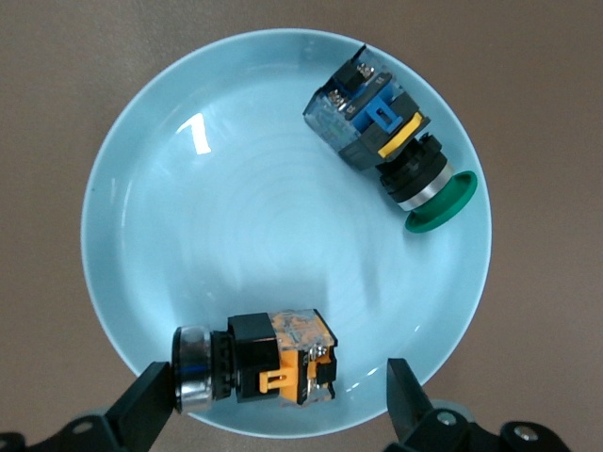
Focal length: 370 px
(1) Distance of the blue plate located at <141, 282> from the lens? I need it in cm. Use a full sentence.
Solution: From the viewpoint of this photo, the blue plate located at <141, 282> is 17.2 cm away.
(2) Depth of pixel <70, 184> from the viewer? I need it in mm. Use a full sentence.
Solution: The z-distance from the camera to pixel <70, 184> is 169 mm.
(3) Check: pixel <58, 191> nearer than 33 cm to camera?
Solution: yes
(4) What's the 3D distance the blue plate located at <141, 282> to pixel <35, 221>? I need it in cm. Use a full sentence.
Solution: The distance of the blue plate located at <141, 282> from pixel <35, 221> is about 5.7 cm.
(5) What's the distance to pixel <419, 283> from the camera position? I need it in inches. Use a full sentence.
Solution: Pixel <419, 283> appears at a camera distance of 7.5 in.
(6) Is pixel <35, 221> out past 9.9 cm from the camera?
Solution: yes
